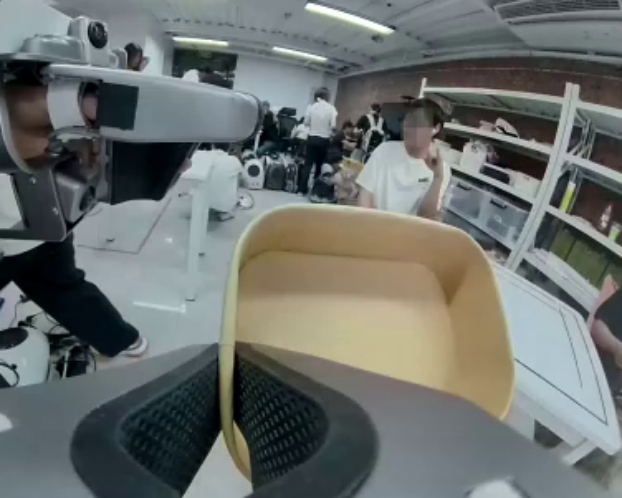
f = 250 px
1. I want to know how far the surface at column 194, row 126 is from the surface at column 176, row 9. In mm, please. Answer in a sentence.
The surface at column 176, row 9 lies at a distance from the surface at column 194, row 126 of about 5701 mm.
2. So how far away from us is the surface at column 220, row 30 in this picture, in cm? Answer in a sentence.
The camera is separated from the surface at column 220, row 30 by 401.9 cm.
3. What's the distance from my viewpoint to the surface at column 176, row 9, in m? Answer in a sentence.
Looking through the camera, the surface at column 176, row 9 is about 2.925 m away.
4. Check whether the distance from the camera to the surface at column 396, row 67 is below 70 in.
No
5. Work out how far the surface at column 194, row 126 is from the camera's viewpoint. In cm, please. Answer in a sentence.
The surface at column 194, row 126 has a depth from the camera of 9.8 cm.
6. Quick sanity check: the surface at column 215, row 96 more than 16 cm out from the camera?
No
